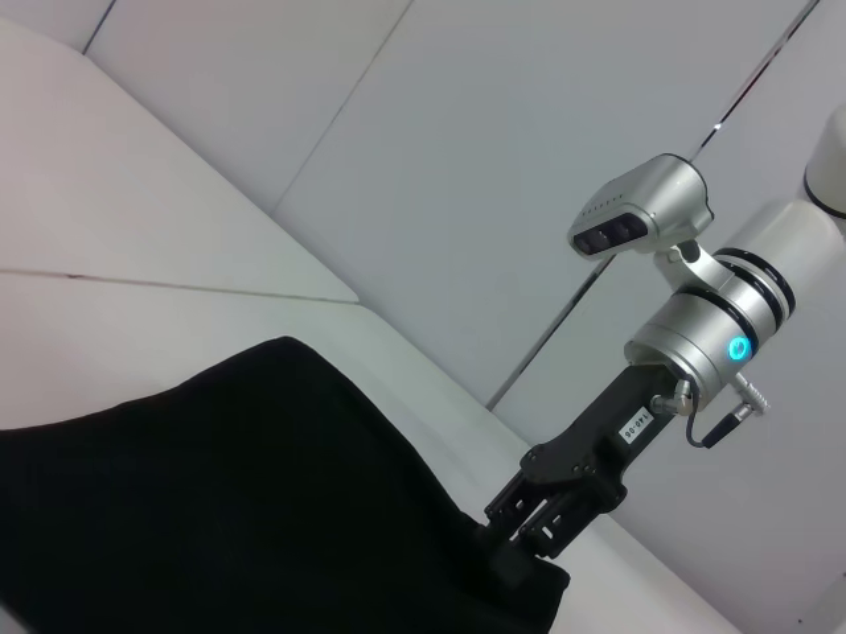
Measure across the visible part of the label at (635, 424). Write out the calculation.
Real size ≈ 2.1 cm
Edges: (624, 437), (648, 412)
Apparent size = √((648 − 624)² + (437 − 412)²) = 35 px
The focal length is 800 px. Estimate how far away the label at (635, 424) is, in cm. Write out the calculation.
Depth = focal length × real size / apparent size = 800 × 2.1 / 35 = 48.0 cm
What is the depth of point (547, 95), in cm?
90.4
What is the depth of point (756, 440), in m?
0.836
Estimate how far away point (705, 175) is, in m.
0.844
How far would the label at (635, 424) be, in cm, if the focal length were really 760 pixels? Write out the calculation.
Depth = focal length × real size / apparent size = 760 × 2.1 / 35 = 45.6 cm
